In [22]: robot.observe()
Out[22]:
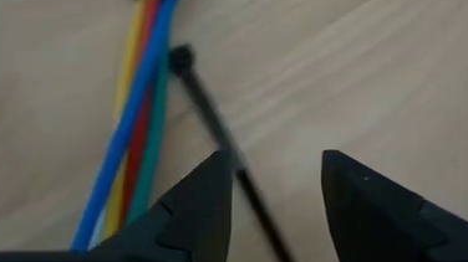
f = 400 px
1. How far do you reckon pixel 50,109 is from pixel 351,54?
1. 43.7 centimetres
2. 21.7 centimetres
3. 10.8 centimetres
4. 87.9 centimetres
3. 10.8 centimetres
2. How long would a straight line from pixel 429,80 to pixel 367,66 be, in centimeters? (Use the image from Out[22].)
2.5 centimetres.
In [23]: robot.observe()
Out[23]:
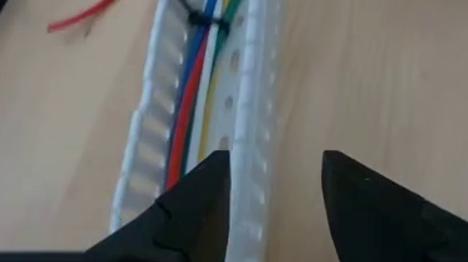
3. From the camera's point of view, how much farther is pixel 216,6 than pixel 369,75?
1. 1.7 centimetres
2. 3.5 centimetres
2. 3.5 centimetres
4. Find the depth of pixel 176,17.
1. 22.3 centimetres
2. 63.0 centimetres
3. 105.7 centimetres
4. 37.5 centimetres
1. 22.3 centimetres
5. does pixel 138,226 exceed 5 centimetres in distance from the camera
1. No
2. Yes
2. Yes
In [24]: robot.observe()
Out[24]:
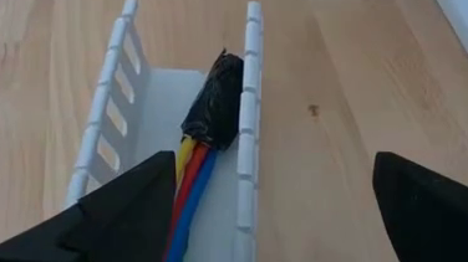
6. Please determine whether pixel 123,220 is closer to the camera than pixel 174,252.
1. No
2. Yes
2. Yes
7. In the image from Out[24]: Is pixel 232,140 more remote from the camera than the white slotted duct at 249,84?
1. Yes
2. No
1. Yes
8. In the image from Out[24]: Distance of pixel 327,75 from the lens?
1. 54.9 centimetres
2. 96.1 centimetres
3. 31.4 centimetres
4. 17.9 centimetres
4. 17.9 centimetres
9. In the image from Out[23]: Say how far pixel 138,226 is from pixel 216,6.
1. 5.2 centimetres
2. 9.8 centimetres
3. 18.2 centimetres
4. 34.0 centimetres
3. 18.2 centimetres
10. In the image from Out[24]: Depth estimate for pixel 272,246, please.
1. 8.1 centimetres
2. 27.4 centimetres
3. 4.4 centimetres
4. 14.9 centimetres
4. 14.9 centimetres
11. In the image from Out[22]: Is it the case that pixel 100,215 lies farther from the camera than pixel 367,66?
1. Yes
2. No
2. No
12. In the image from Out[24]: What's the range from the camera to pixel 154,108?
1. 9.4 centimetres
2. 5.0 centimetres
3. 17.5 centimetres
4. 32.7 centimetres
3. 17.5 centimetres
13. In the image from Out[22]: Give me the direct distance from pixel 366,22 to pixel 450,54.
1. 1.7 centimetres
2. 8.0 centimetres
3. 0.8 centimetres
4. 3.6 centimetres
4. 3.6 centimetres
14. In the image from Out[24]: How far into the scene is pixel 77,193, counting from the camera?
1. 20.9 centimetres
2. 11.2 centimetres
2. 11.2 centimetres
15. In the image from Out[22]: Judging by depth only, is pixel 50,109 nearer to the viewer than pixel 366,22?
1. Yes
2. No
1. Yes
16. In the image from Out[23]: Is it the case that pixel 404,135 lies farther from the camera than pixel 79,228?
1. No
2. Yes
1. No
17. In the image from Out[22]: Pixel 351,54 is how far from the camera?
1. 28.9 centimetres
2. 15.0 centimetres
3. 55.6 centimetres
2. 15.0 centimetres
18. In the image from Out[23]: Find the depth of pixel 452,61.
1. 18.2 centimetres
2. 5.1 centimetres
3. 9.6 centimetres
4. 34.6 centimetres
1. 18.2 centimetres
